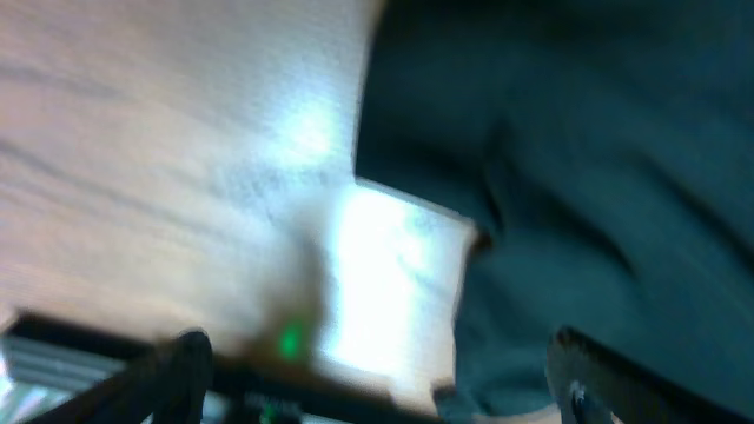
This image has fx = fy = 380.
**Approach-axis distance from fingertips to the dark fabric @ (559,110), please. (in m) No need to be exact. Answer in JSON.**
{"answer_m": 0.13}

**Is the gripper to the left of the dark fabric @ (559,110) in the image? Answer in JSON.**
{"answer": true}

